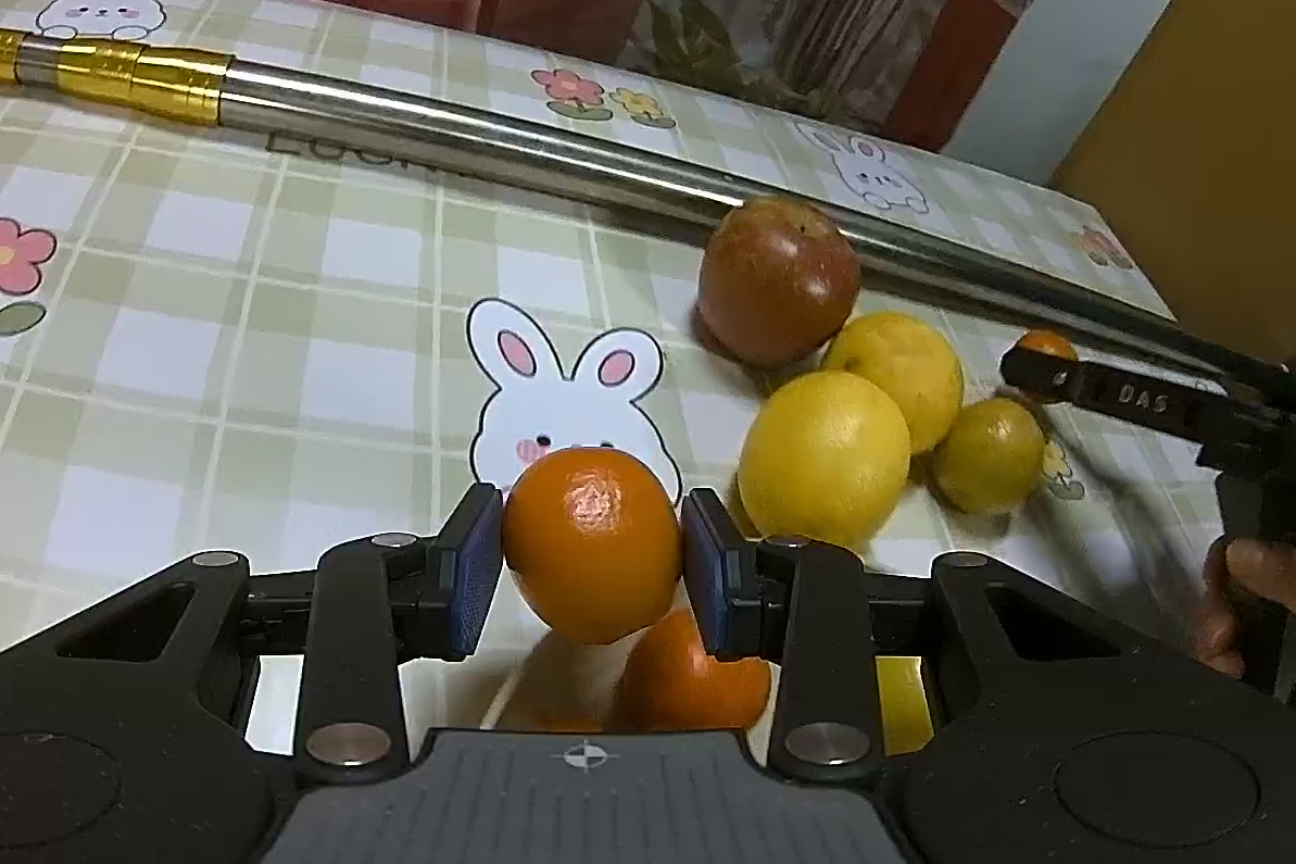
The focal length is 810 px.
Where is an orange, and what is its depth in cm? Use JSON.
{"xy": [592, 541], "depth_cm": 13.5}
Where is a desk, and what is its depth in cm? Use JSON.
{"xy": [190, 340], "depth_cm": 23.1}
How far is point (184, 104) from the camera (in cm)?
29.1
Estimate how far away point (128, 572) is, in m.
0.175
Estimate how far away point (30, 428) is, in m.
0.188
